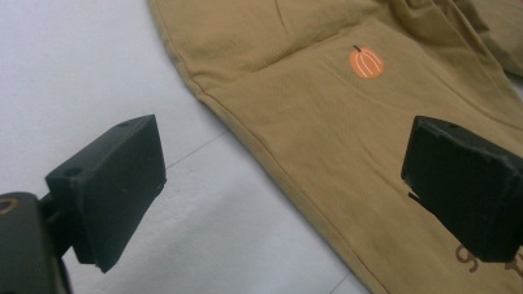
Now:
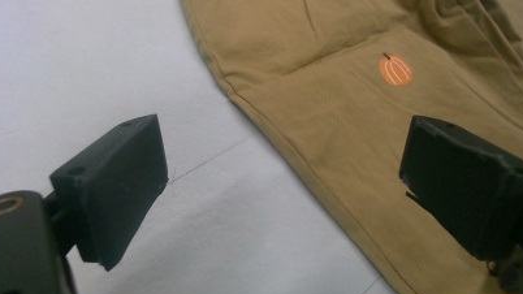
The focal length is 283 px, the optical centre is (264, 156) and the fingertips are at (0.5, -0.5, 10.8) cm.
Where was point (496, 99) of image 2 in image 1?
[465, 89]
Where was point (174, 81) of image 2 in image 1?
[141, 83]
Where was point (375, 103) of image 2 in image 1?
[345, 96]
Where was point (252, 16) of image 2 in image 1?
[220, 13]
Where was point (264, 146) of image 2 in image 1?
[232, 145]
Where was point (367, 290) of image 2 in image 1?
[336, 288]
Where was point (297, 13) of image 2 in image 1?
[267, 9]
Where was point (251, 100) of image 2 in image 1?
[220, 98]
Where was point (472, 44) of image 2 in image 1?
[442, 35]
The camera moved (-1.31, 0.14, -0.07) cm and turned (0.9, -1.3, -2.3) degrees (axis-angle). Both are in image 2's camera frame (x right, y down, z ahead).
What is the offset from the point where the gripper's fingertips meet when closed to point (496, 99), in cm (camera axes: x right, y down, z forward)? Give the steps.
Match in image 1: (465, 89)
Lens distortion: small
Corrected for the turn = (465, 89) rotated by (-0.9, 1.3, 2.3) degrees = (477, 101)
Shift in x = 477 − 496 = -19 px
Pixels from centre = 477 − 264 = 213 px
Depth = (focal length × move right − pixels from centre × move ahead) / shift = (283 × (-1.31) − 213 × (-0.07)) / (-19) = (-370.73 − (-14.91)) / (-19) = -355.82 / (-19) = 18.7 cm
Right of the camera ≈ 15.5 cm
Down from the camera ≈ -3.8 cm
From the fingertips = (right, down, depth) − fingertips = (15.5, -3.8, 18.7) − (0.5, -0.5, 10.8) = (15.0, -3.3, 7.9) cm
Would closing now pinch that exact spot? no
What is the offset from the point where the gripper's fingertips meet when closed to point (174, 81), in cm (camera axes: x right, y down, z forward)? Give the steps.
Match in image 1: (141, 83)
Lens distortion: small
Corrected for the turn = (141, 83) rotated by (-0.9, 1.3, 2.3) degrees = (152, 84)
Shift in x = 152 − 174 = -22 px
Pixels from centre = 152 − 264 = -112 px
Depth = (focal length × move right − pixels from centre × move ahead) / shift = (283 × (-1.31) − (-112) × (-0.07)) / (-22) = (-370.73 − 7.84) / (-22) = -378.57 / (-22) = 17.2 cm
Right of the camera = (x − centre x) × depth / focal length = (174 − 264) × 17.2 / 283 = -5.5 cm
Down from the camera = (y − centre y) × depth / focal length = (81 − 156) × 17.2 / 283 = -4.6 cm
From the fingertips = (right, down, depth) − fingertips = (-5.5, -4.6, 17.2) − (0.5, -0.5, 10.8) = (-6.0, -4.1, 6.4) cm
Would closing now pinch that exact spot? no
